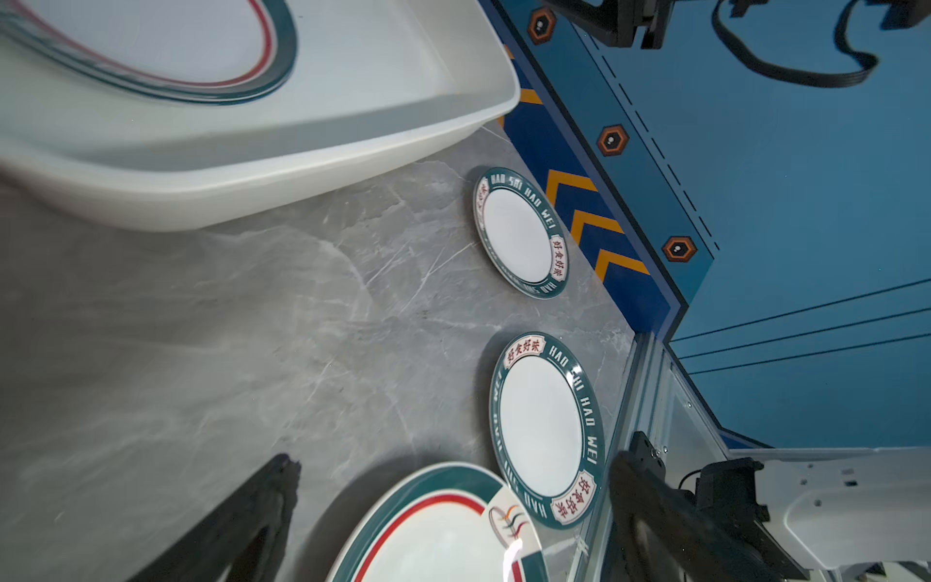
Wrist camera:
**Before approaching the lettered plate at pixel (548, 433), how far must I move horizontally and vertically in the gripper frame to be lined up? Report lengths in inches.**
4.2 inches to the right, 8.3 inches down.

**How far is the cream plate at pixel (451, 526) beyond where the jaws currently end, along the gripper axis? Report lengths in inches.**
3.5 inches.

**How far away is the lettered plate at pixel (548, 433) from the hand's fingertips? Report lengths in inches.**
12.0 inches.

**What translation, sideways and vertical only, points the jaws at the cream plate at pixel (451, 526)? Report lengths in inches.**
0.0 inches to the left, 7.4 inches down.

